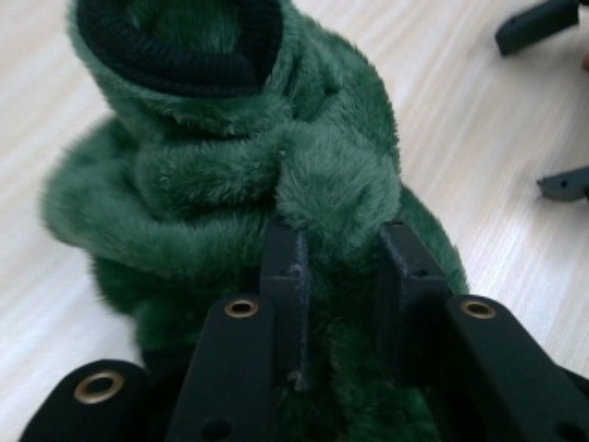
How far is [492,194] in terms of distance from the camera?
207mm

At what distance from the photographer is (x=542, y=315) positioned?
0.616 ft

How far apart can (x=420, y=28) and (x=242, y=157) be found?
0.643ft

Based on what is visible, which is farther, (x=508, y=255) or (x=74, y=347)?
(x=508, y=255)

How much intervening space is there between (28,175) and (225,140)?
0.465 ft

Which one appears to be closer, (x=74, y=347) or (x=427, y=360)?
(x=427, y=360)

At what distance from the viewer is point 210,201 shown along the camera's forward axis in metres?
0.102

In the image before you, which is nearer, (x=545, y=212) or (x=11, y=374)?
(x=11, y=374)

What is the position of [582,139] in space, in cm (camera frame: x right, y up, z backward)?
(16.4, 4.7, -22.3)

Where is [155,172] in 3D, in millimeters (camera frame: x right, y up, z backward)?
(-33, 12, -97)

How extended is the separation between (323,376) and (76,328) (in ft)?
0.387

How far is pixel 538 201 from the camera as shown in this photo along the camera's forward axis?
20.8cm

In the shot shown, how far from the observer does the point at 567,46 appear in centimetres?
24.5

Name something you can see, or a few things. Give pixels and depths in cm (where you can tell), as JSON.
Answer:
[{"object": "green plush cloth", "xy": [214, 185], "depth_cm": 9.8}, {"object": "black ribbed cuff", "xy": [175, 50]}]

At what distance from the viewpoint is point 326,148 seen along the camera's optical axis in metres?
0.097

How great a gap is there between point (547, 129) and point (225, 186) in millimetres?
208

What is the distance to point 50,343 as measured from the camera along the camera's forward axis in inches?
6.55

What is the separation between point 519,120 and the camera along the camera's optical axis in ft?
0.734
